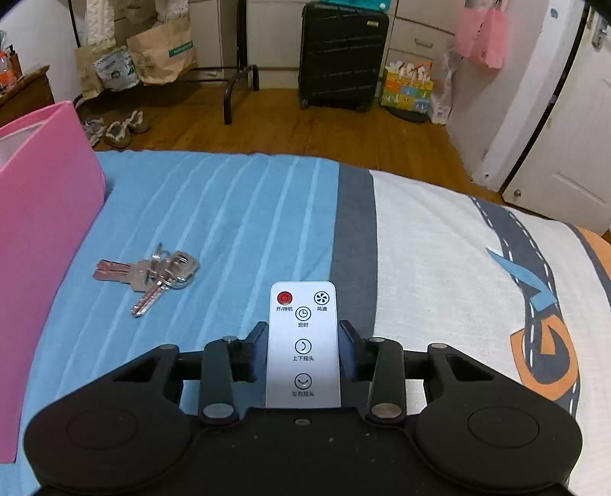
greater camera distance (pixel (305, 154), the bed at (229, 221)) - Pixel (305, 154).
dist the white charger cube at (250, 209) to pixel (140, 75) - Can't see any white charger cube.
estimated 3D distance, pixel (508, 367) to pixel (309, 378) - 158 mm.
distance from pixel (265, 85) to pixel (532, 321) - 1553 mm.
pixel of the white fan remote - (302, 343)
